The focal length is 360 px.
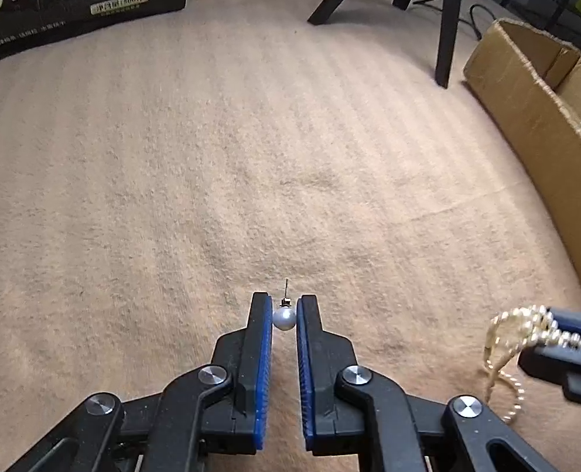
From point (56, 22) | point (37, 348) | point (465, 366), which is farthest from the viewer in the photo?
point (56, 22)

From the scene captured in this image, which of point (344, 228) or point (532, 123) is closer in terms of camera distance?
point (344, 228)

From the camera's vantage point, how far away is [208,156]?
177mm

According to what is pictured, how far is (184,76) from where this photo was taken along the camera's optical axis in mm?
203

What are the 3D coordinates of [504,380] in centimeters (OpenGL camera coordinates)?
(10.6, -7.4, -14.6)

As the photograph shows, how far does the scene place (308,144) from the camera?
0.193 meters

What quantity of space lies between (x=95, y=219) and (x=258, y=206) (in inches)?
3.06

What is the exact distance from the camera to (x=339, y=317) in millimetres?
150

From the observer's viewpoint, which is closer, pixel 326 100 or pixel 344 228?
pixel 344 228

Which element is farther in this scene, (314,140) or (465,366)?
(314,140)

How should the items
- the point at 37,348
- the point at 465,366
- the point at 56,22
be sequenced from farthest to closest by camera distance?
1. the point at 56,22
2. the point at 465,366
3. the point at 37,348

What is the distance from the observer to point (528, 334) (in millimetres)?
114

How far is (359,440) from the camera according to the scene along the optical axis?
0.225ft

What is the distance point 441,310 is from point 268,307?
0.094 metres

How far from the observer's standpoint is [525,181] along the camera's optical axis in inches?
8.60

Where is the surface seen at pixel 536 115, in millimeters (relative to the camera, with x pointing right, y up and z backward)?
(169, 79, -194)

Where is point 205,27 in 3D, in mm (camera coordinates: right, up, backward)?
(-63, 156, -233)

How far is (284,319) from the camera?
0.392 feet

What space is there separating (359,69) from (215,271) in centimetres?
18.2

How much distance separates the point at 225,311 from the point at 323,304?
0.136 feet

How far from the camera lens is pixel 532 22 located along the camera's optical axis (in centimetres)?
132.1

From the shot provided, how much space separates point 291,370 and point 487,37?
27.3cm

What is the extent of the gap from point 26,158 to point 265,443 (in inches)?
7.19
